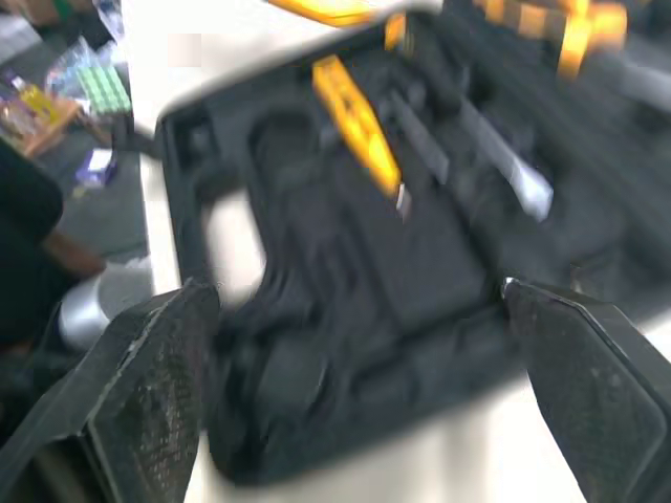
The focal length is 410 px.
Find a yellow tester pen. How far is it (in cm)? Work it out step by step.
Position in the image: (352, 114)
Edges: (348, 145), (380, 127)
Size in pixels = √((380 − 348)² + (145 − 127)²) = 37 px
Actual size ≈ 2.0 cm
Depth = focal length × actual size / size in pixels = 410 × 2.0 / 37 = 22.2 cm
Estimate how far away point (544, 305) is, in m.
0.082
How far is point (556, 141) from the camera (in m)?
0.183
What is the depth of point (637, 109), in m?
0.186
